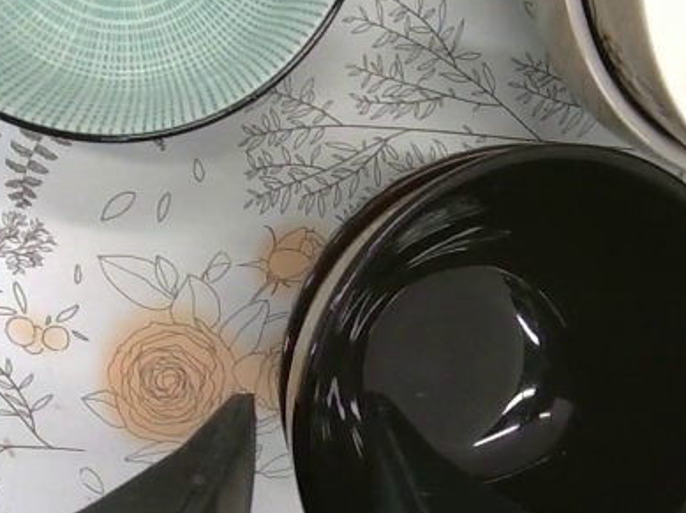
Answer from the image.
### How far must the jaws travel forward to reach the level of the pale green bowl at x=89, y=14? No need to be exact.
93 millimetres.

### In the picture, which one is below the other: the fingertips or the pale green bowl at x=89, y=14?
The fingertips.

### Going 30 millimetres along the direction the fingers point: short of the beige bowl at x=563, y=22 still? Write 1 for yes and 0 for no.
1

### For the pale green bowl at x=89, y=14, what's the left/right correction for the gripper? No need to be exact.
57 millimetres to the left.

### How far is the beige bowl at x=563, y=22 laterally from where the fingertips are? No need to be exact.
56 millimetres to the right.

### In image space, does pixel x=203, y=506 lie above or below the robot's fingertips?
Below.

